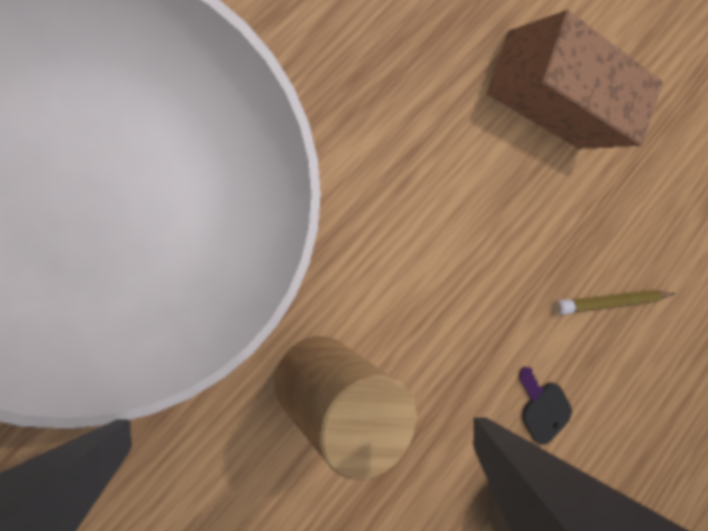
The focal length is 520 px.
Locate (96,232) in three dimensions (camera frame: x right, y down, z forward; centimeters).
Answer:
(-8.3, -1.1, 16.5)

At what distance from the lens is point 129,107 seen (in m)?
0.16

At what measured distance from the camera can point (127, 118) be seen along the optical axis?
164mm

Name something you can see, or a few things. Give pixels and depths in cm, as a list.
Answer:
- bowl (47,183): 15.7 cm
- key (544,407): 26.9 cm
- box (575,83): 20.5 cm
- pencil (609,300): 27.3 cm
- cylinder (345,407): 16.4 cm

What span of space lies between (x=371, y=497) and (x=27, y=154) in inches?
7.45

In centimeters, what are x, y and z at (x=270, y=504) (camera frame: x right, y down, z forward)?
(-3.4, 9.6, 21.2)

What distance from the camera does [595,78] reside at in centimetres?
21.0

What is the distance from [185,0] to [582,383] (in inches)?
10.15

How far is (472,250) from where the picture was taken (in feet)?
0.78

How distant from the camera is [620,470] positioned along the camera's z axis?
30.9 cm

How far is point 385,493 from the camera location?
0.778ft

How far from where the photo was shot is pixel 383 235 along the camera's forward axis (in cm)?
21.7

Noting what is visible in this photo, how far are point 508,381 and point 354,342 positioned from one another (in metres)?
0.09

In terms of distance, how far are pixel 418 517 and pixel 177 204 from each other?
179 millimetres

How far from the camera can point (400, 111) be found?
0.21 m
